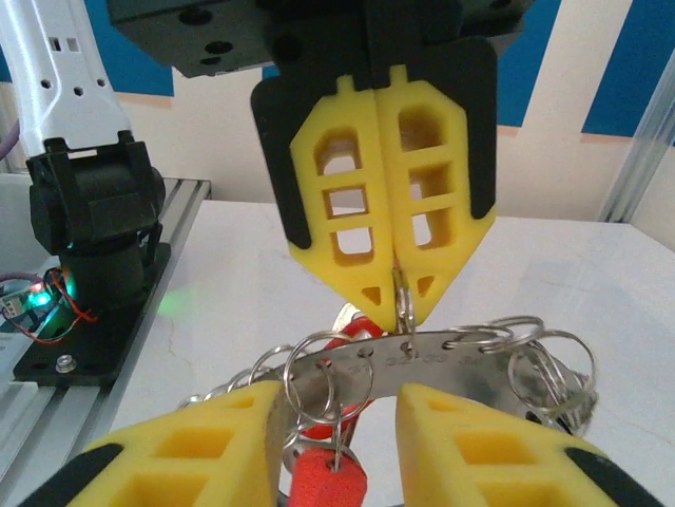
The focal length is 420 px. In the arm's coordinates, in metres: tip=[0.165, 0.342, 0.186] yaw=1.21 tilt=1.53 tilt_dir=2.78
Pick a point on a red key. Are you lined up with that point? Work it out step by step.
Red key: at (317, 486)
Going straight down, the gripper lands at: (324, 489)
Error right in the picture ≈ -0.002 m
Error up in the picture ≈ 0.002 m
Picture right, in the arm's axes = (cos(yaw), sin(yaw)) = (cos(1.21), sin(1.21)) = (0.353, 0.936)
Picture up, in the arm's axes = (-sin(yaw), cos(yaw)) = (-0.936, 0.353)
Move = error right · picture right + error up · picture up = -0.002 · (0.353, 0.936) + 0.002 · (-0.936, 0.353) = (-0.003, -0.001) m
Goal = tip + move = (0.165, 0.342) + (-0.003, -0.001) = (0.162, 0.341) m
Length of the move = √((-0.003)² + (-0.001)²) = 0.003 m
Lined up (within 0.02 m)? 0.003 < 0.02, so yes
